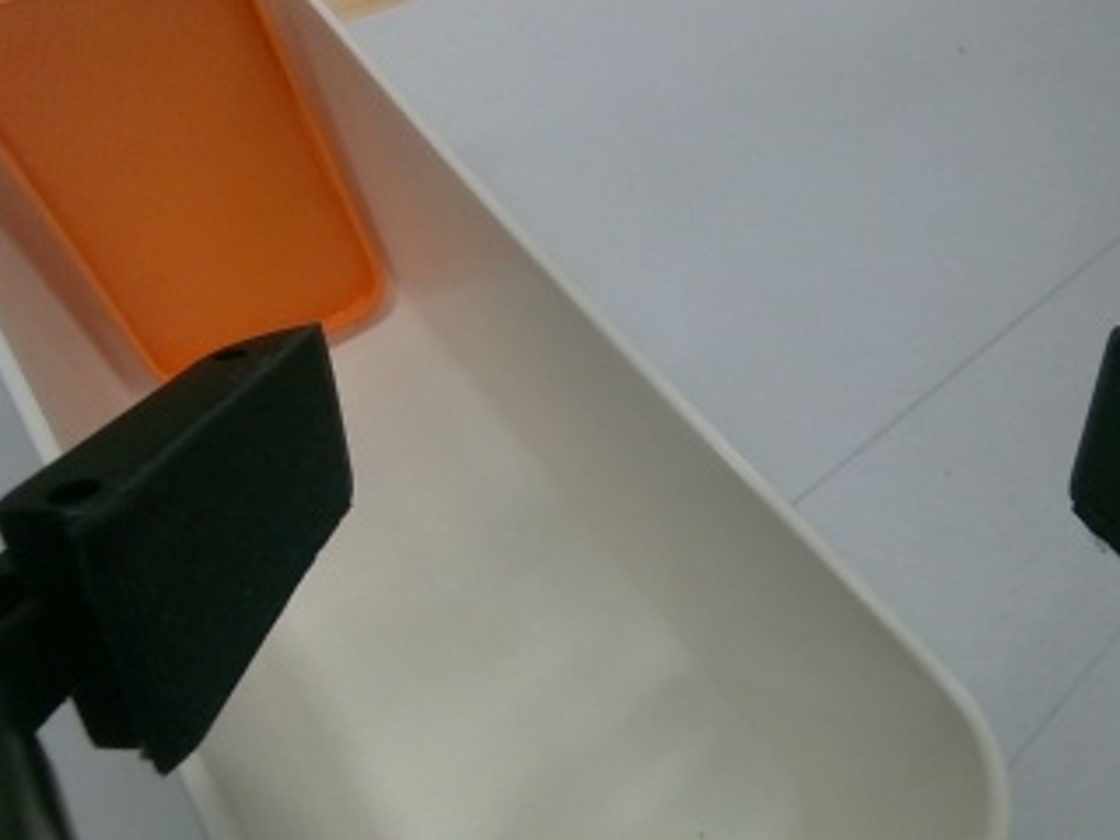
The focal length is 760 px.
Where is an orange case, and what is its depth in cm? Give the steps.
Position in the image: (127, 96)
Edges: (40, 207), (293, 87)
Size in the image = √((293 − 40)² + (207 − 87)²) = 280 px
True size ≈ 7.3 cm
Depth = focal length × true size / size in the image = 760 × 7.3 / 280 = 19.8 cm
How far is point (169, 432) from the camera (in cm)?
6.6
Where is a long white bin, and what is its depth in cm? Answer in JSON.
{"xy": [582, 656], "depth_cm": 20.7}
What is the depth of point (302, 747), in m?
0.19
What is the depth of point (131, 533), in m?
0.06
